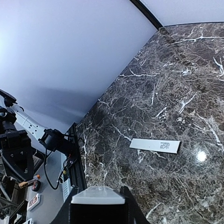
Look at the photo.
Q: Taking depth into account, what's the distance between the thin flat white strip at (155,145) and point (201,126)? I need it in centimeters. Tell me briefly.
A: Around 11.7 centimetres.
Q: What is the Euclidean distance between point (166,100) and point (163,98)? I need it in centimeters. Answer in a sentence.
A: It's about 2.0 centimetres.
Q: How far is the thin flat white strip at (155,145) from me, looking through this camera? I need it in centimeters. Answer in a sentence.
A: The camera is 36.4 centimetres from the thin flat white strip at (155,145).
Q: How far apart, point to point, are point (114,30) and point (95,160)? I need it in centimeters. Answer in a sentence.
A: The distance is about 62.2 centimetres.
